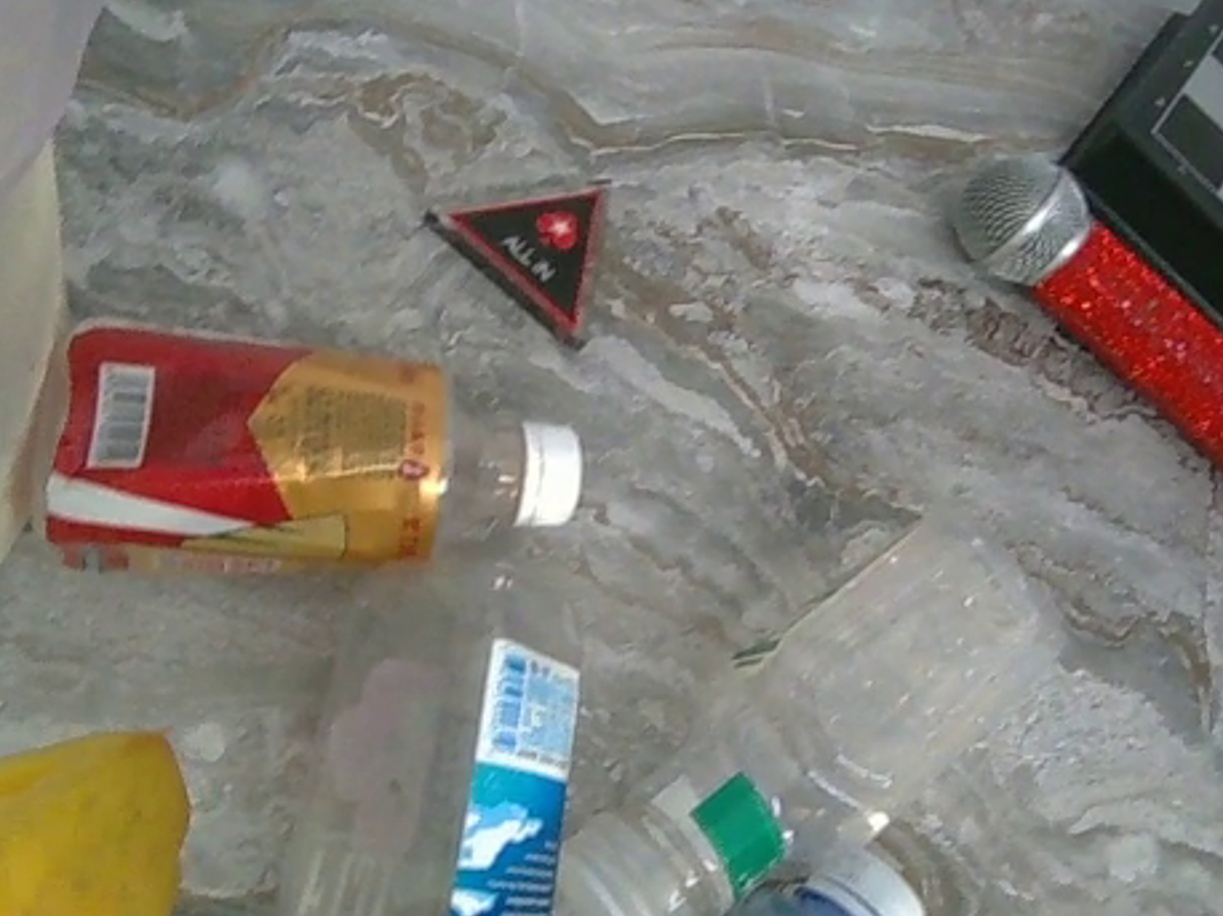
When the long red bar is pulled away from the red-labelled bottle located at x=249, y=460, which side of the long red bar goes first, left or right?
Right
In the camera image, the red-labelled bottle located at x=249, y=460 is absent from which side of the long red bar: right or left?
Right
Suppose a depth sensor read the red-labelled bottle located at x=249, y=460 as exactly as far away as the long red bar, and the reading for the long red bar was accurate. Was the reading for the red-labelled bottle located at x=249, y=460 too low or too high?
Too high
